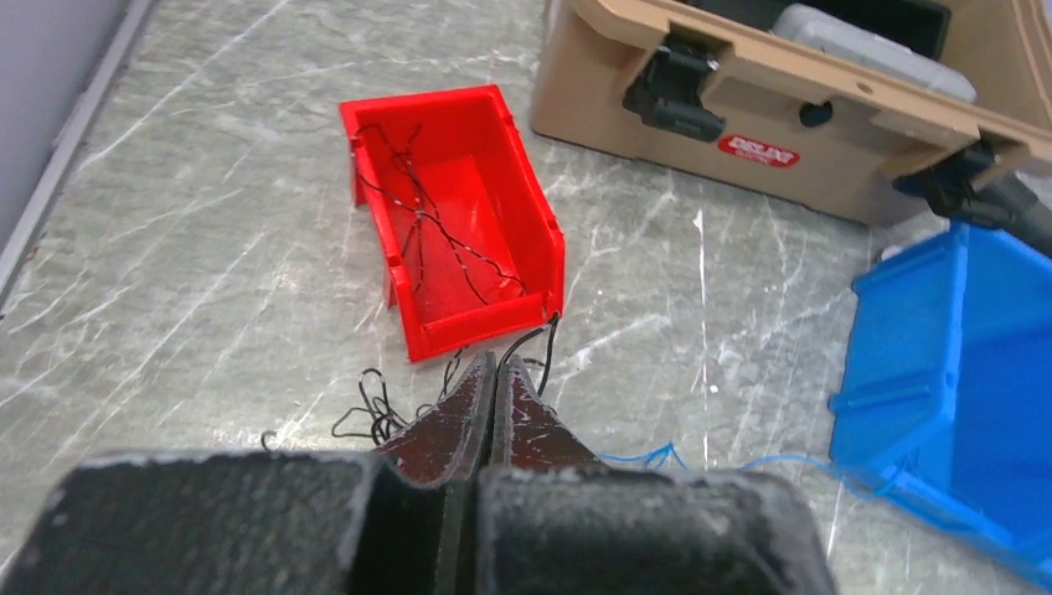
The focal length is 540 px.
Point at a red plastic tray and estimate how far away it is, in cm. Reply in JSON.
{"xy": [443, 176], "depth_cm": 45.4}
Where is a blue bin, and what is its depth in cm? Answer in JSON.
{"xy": [940, 405], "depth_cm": 37.4}
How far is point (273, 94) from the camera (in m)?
0.441
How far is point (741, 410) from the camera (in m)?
0.458
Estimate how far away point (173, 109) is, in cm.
41.3
